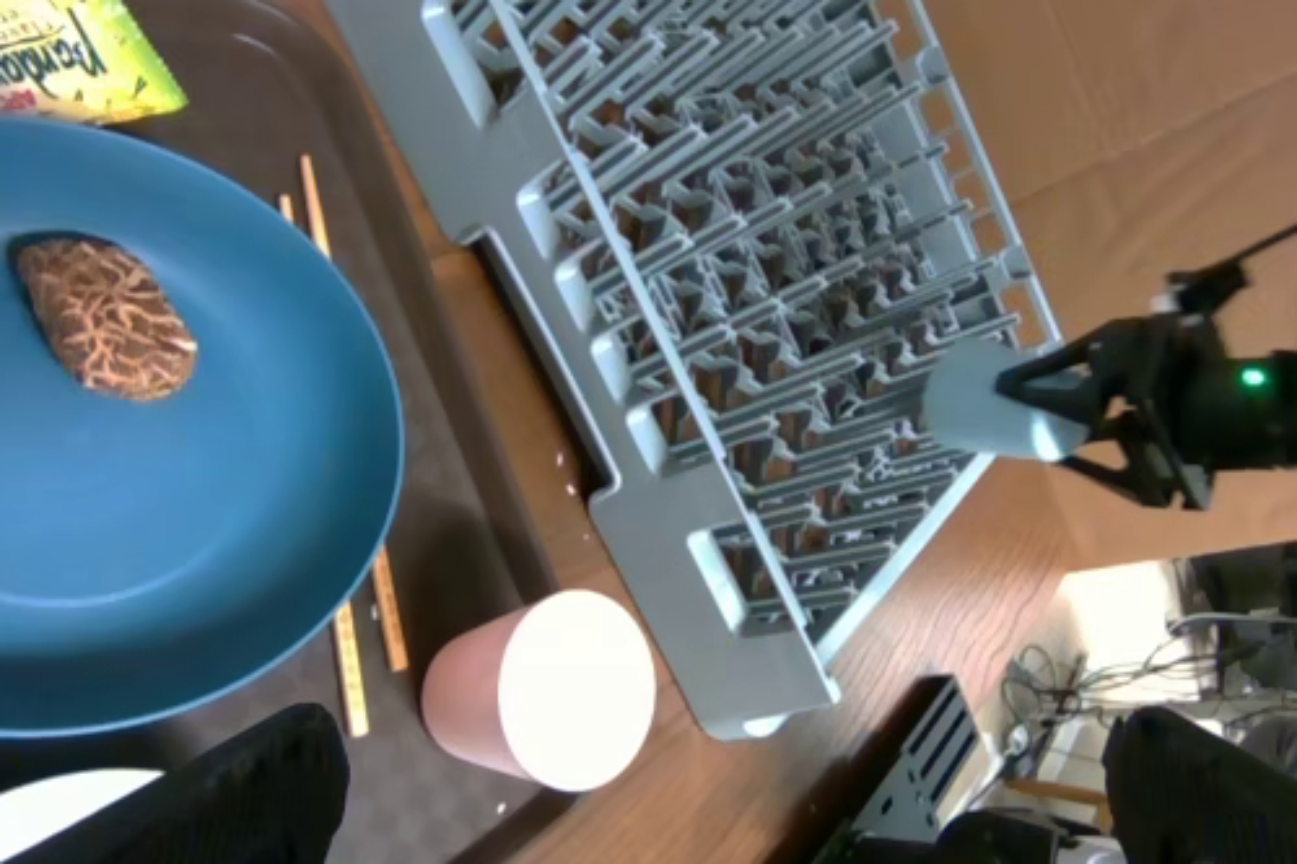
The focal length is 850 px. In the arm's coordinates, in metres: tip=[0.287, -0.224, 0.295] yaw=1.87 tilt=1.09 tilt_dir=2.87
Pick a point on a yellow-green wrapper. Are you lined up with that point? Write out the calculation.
Yellow-green wrapper: pixel (42, 48)
Spot straight below the gripper: (102, 771)
Offset right in the picture: about -0.085 m
Offset up in the picture: about 0.257 m
Picture right, in the arm's axes = (cos(yaw), sin(yaw)) = (cos(1.87), sin(1.87)) = (-0.295, 0.956)
Picture up, in the arm's axes = (-sin(yaw), cos(yaw)) = (-0.956, -0.295)
Move = offset right * picture right + offset up * picture up = -0.085 * (-0.295, 0.956) + 0.257 * (-0.956, -0.295) = (-0.221, -0.157) m
New position = tip + move = (0.287, -0.224) + (-0.221, -0.157) = (0.066, -0.381) m
Length of the move = sqrt((-0.221)^2 + (-0.157)^2) = 0.271 m
Lined up (within 0.02 m)? 0.271 >= 0.02, so no
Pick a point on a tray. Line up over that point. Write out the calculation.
Tray: pixel (442, 816)
Spot straight below the gripper: (102, 771)
Offset right in the picture: about 0.129 m
Offset up in the picture: about -0.015 m
Picture right, in the arm's axes = (cos(yaw), sin(yaw)) = (cos(1.87), sin(1.87)) = (-0.295, 0.956)
Picture up, in the arm's axes = (-sin(yaw), cos(yaw)) = (-0.956, -0.295)
Move = offset right * picture right + offset up * picture up = 0.129 * (-0.295, 0.956) + (-0.015) * (-0.956, -0.295) = (-0.024, 0.128) m
New position = tip + move = (0.287, -0.224) + (-0.024, 0.128) = (0.263, -0.096) m
Length of the move = sqrt((-0.024)^2 + 0.128^2) = 0.130 m
Already lined up (within 0.02 m)? 0.130 >= 0.02, so no
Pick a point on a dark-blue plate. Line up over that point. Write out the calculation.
Dark-blue plate: pixel (141, 538)
Spot straight below the gripper: (102, 771)
Offset right in the picture: about -0.008 m (as if seen from straight overhead; perspective puts the point's pixel right of the landing spot)
Offset up in the picture: about 0.081 m
Picture right, in the arm's axes = (cos(yaw), sin(yaw)) = (cos(1.87), sin(1.87)) = (-0.295, 0.956)
Picture up, in the arm's axes = (-sin(yaw), cos(yaw)) = (-0.956, -0.295)
Move = offset right * picture right + offset up * picture up = -0.008 * (-0.295, 0.956) + 0.081 * (-0.956, -0.295) = (-0.075, -0.032) m
New position = tip + move = (0.287, -0.224) + (-0.075, -0.032) = (0.212, -0.256) m
Length of the move = sqrt((-0.075)^2 + (-0.032)^2) = 0.082 m
Already lined up (within 0.02 m)? 0.082 >= 0.02, so no
